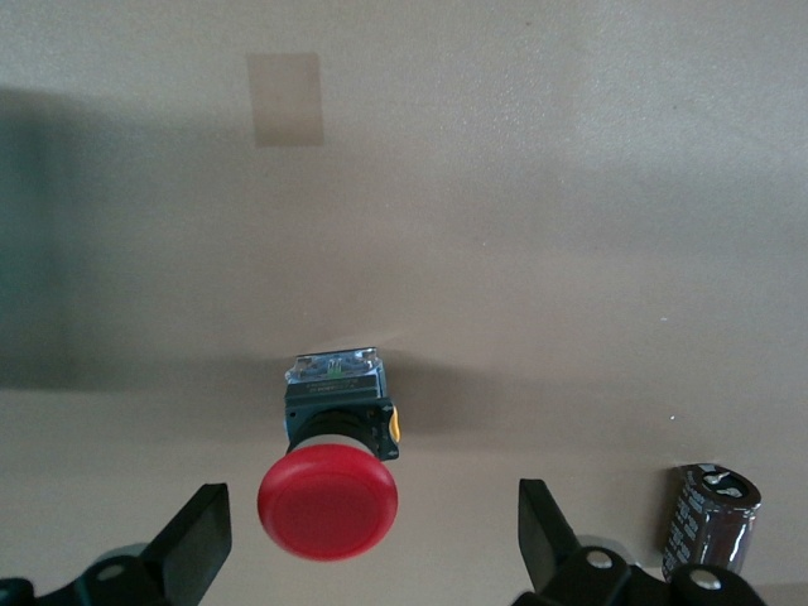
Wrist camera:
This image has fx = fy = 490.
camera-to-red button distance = 128 millimeters
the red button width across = 37 millimeters
